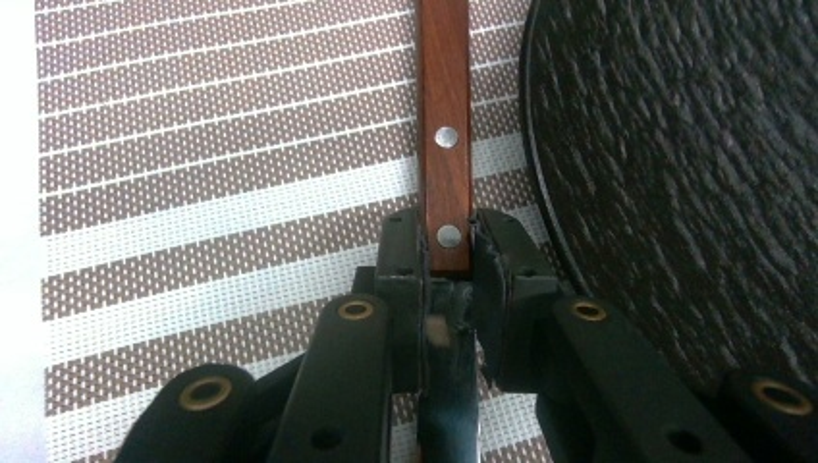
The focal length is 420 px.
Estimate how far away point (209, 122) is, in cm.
12.2
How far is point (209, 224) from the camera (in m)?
0.113
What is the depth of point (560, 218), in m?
0.093
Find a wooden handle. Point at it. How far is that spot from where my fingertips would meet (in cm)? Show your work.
Where the fingertips would meet: pixel (444, 259), depth ≈ 11.4 cm
Wooden handle: pixel (444, 105), depth ≈ 10.1 cm
Forward = object depth - fingertip depth = 10.1 - 11.4 = -1.3 cm
Right of the fingertips ≈ -0.1 cm
Down from the fingertips ≈ -3.8 cm
Distance = √(forward² + right² + down²) = √((-1.3)² + (-0.1)² + (-3.8)²) = 4.0 cm
